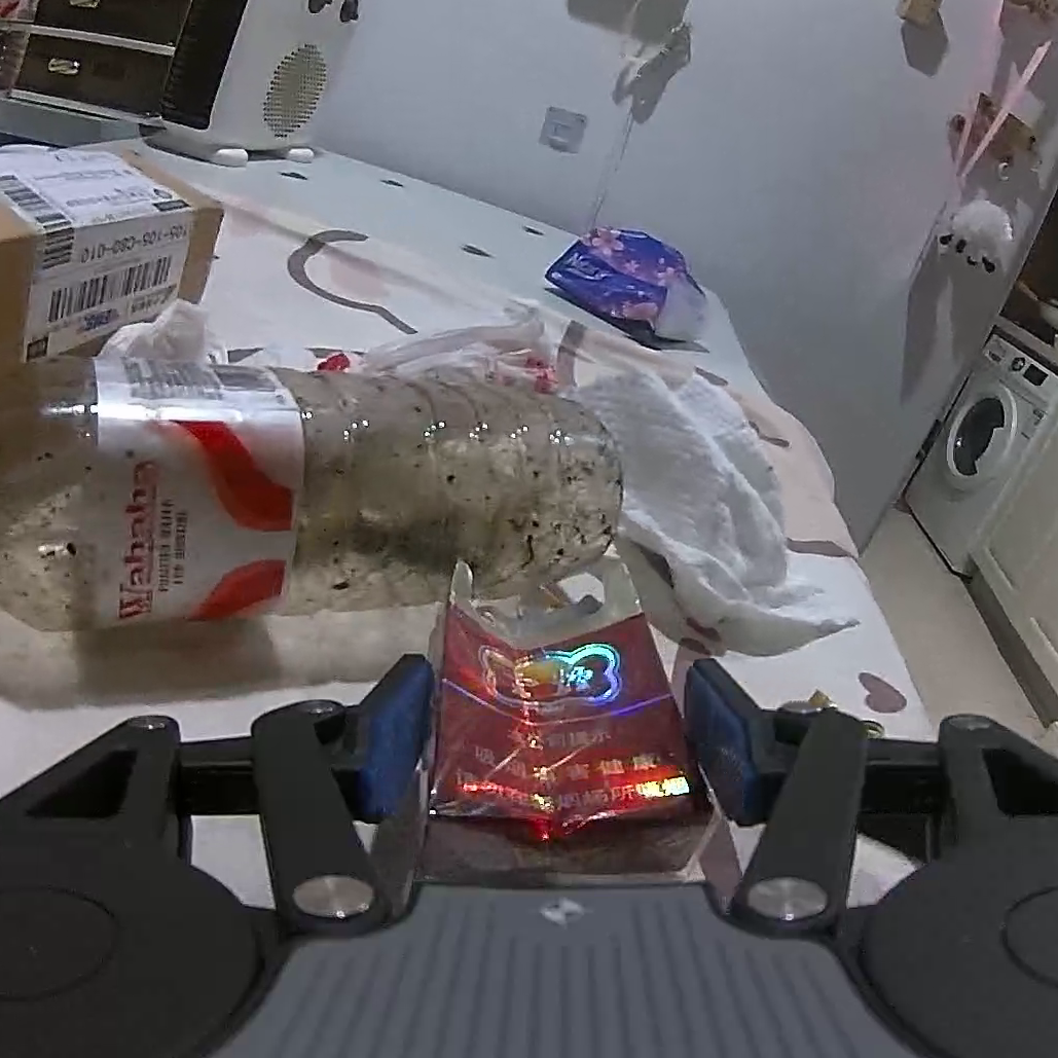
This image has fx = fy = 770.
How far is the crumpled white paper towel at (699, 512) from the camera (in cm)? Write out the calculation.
True span ≈ 12.4 cm
Edge pixels: (624, 369), (776, 656)
Span in the image = √((776 − 624)² + (656 − 369)²) = 325 px
Distance from the camera = focal length × true span / span in the image = 770 × 12.4 / 325 = 29.4 cm
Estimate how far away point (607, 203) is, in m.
0.997
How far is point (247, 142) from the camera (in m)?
0.717
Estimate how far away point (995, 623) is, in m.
2.281
